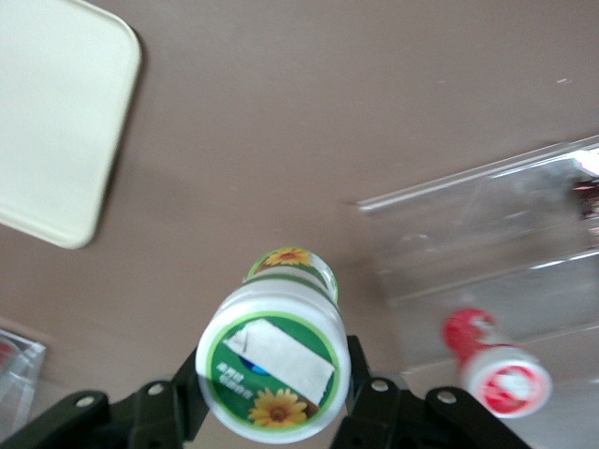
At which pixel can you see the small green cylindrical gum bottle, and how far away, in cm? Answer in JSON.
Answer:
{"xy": [273, 355], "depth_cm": 11.5}

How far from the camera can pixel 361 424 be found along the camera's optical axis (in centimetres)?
8.2

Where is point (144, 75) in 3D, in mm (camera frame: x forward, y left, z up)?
(380, 169, 159)

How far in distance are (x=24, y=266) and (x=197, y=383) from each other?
454 mm

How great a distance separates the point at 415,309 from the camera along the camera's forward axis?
443 mm

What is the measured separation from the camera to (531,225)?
0.408 meters

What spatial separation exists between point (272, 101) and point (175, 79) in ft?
0.347

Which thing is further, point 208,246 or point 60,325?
point 60,325

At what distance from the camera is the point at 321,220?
1.368 feet

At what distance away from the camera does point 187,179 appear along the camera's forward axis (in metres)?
0.409

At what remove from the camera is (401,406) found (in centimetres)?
10.2

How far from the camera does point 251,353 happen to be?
0.116 m

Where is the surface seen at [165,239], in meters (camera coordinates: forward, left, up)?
(0.430, 0.166, -0.018)

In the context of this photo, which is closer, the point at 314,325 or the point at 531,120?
the point at 314,325

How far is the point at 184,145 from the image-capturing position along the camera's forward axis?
399 millimetres

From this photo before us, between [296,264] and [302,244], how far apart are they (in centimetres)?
25.6

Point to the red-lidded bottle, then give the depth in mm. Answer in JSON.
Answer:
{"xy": [494, 373], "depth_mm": 269}

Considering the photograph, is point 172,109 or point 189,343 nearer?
point 172,109

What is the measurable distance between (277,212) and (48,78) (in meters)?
0.285
